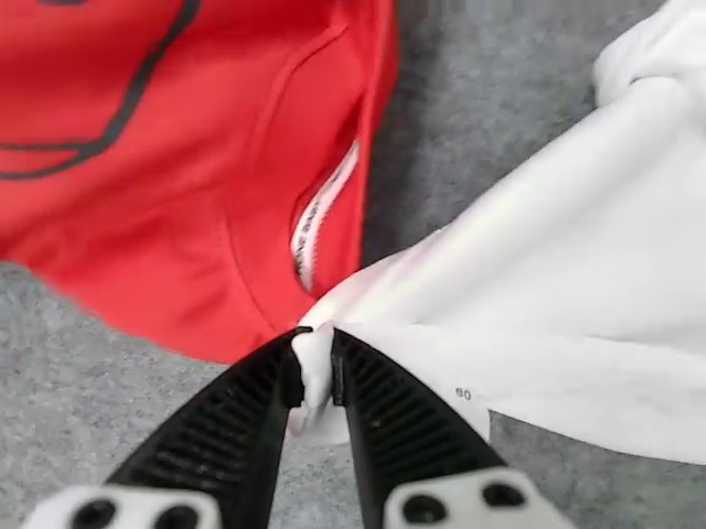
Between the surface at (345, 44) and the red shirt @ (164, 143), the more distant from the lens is the surface at (345, 44).
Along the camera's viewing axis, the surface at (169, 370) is 20.5 cm out.
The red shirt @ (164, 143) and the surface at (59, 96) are 2.6 cm apart.
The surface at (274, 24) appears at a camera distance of 14.3 cm.
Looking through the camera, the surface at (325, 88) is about 15.2 cm away.
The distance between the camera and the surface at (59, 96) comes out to 12.3 cm.
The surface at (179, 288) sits 17.2 cm from the camera.
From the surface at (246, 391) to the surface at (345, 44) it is 11.0 cm.
